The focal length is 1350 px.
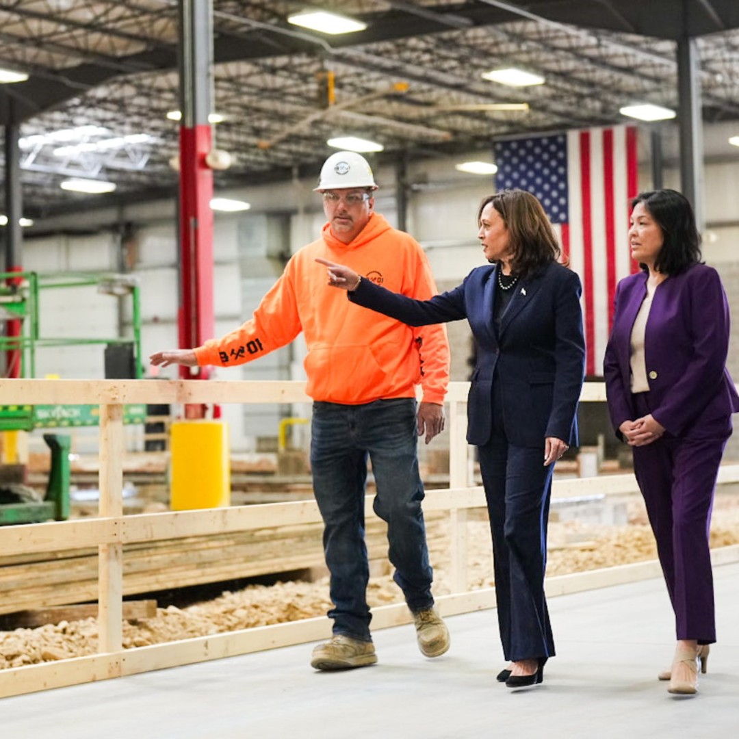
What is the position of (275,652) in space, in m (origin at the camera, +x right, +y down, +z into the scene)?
(-0.37, 1.11, 5.31)

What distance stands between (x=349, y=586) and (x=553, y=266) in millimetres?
1430

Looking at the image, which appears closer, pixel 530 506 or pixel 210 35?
pixel 530 506

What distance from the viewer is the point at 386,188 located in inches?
1326

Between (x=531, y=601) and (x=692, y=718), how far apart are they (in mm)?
670

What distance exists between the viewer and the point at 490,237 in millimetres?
4402

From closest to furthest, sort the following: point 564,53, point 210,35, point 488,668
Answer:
1. point 488,668
2. point 210,35
3. point 564,53

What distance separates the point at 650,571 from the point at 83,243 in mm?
32541

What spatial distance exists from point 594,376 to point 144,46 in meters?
9.73

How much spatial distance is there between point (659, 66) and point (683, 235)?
2275 centimetres

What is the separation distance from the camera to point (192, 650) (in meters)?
5.08

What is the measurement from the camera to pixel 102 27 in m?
22.3

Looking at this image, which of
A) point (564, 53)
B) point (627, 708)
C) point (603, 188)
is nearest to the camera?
point (627, 708)

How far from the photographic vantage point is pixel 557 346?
4.31 metres

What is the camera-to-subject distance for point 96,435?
30641 millimetres

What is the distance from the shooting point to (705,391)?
4.35 m

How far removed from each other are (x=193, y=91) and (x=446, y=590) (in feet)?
22.0

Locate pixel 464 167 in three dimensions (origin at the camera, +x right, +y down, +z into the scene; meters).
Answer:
(2.30, -4.85, 32.50)

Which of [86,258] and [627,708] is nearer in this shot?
[627,708]

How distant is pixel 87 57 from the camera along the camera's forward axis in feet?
78.6

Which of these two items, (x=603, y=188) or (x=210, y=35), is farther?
(x=603, y=188)

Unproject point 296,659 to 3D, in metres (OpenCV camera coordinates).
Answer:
(-0.28, 1.10, 5.14)

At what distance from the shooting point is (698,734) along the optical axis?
3627mm
